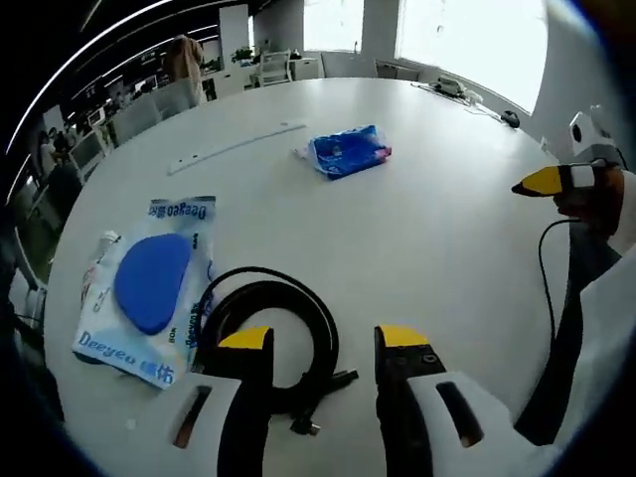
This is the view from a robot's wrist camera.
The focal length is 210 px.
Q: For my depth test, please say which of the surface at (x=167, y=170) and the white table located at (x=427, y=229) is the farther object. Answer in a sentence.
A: In terms of distance to the camera, between the surface at (x=167, y=170) and the white table located at (x=427, y=229) the larger belongs to the surface at (x=167, y=170).
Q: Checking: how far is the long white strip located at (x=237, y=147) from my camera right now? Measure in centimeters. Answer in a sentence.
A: The z-distance from the camera to the long white strip located at (x=237, y=147) is 34.1 centimeters.
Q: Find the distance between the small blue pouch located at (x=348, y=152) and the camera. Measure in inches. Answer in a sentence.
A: Looking through the camera, the small blue pouch located at (x=348, y=152) is about 11.9 inches away.
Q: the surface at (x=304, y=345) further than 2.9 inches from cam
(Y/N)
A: Y
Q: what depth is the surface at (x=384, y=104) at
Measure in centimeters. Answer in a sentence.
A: In camera coordinates, the surface at (x=384, y=104) has a depth of 53.9 centimeters.
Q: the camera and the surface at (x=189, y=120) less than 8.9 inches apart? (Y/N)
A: N
